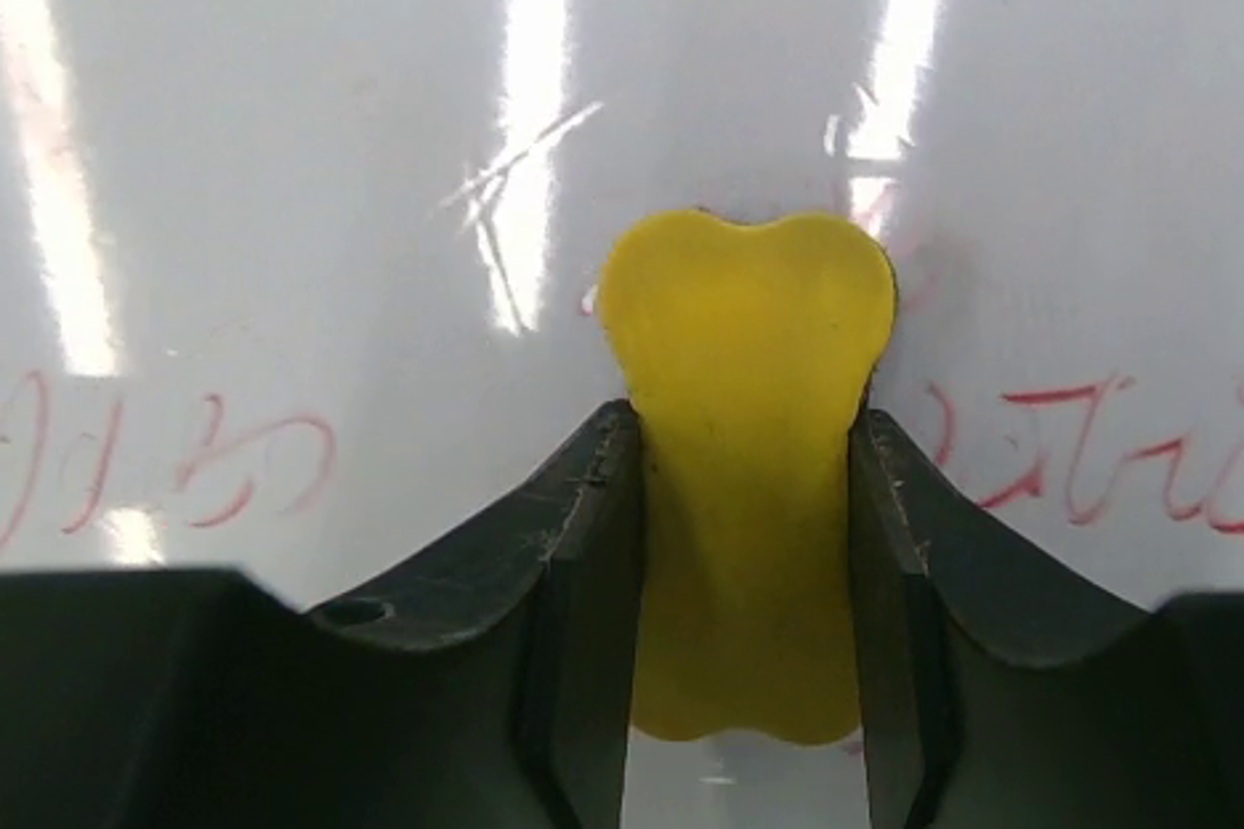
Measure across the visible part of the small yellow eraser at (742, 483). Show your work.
True size ≈ 6.7 cm
Edges: (737, 725), (748, 226)
Size in the image = √((748 − 737)² + (725 − 226)²) = 499 px
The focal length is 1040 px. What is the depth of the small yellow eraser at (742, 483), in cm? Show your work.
Distance = focal length × true size / size in the image = 1040 × 6.7 / 499 = 14.0 cm
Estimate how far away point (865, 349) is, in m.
0.129
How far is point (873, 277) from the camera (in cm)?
12.8
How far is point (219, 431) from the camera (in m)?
0.154
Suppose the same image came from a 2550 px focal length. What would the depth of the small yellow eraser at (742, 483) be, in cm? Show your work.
Distance = focal length × true size / size in the image = 2550 × 6.7 / 499 = 34.2 cm
